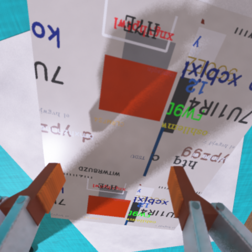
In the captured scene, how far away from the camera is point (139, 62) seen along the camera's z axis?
4.42 inches

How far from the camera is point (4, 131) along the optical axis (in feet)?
0.493

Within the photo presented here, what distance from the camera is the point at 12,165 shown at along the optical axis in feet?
0.576

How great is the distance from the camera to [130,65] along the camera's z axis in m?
0.114

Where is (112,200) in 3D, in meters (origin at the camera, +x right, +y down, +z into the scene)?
(-0.019, 0.108, 0.204)

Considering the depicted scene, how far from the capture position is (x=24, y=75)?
0.121 metres

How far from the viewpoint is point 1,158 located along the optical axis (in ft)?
0.559

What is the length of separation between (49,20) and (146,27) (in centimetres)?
6.9

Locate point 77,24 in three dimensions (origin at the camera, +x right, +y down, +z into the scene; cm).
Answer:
(-3.4, -7.3, 10.2)

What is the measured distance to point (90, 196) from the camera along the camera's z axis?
0.658 ft

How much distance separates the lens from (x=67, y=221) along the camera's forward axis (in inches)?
9.35

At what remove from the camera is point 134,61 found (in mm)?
112

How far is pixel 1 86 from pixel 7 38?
0.041 m

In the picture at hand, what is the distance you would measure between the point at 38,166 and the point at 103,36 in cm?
16.1

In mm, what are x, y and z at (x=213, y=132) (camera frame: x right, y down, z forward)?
(93, 7, 142)

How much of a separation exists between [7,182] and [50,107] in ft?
0.450
